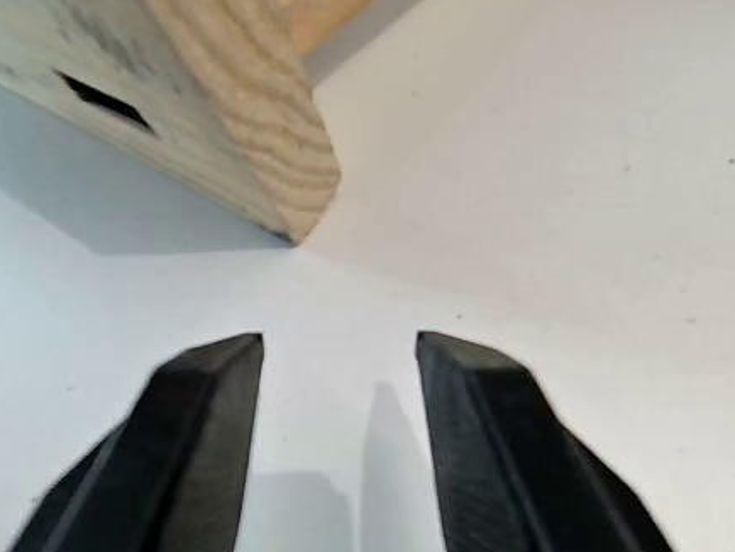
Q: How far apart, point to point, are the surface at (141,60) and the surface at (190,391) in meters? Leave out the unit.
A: 0.067
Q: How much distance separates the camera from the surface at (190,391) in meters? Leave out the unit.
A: 0.066
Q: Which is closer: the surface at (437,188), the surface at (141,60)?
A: surface at (141,60)
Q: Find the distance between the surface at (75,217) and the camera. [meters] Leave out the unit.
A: 0.162
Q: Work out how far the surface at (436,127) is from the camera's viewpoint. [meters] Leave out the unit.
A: 0.161
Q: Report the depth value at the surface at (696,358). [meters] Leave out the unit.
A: 0.114
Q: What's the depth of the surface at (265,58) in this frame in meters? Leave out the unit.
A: 0.103
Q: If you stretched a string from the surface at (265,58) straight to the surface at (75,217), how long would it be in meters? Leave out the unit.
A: 0.098
